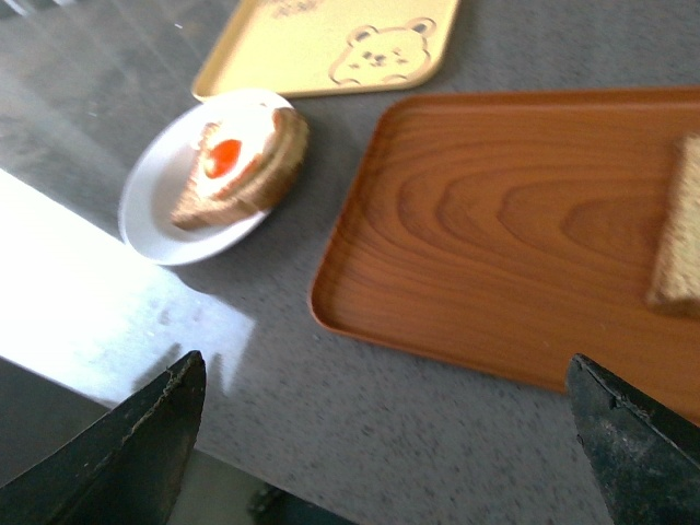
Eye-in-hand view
farther object (the surface at 159,235 | the surface at 364,397): the surface at 159,235
the surface at 668,271 z-depth: 0.237 m
the surface at 317,86 to the surface at 205,253 depth separation: 0.087 m
camera-to-surface at 477,214 distance: 0.311 m
the surface at 485,255 depth (from camera): 0.294 m
